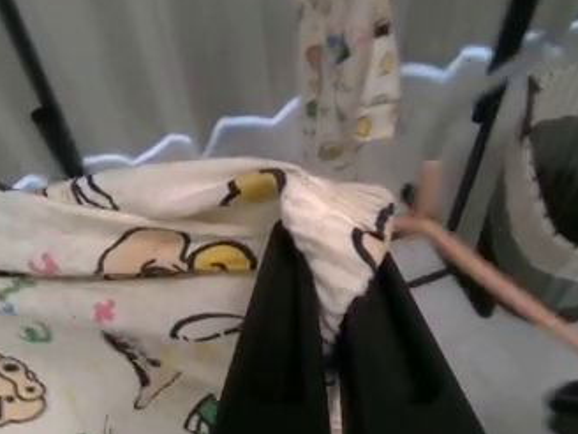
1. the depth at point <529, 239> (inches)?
~40.4in.
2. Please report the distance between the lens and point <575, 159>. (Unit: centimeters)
~139.5cm.
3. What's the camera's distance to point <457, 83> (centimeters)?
~178.9cm.
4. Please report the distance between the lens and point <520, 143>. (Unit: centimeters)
~105.3cm.
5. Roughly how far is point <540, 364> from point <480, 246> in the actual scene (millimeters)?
~294mm.
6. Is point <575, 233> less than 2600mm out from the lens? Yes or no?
Yes.
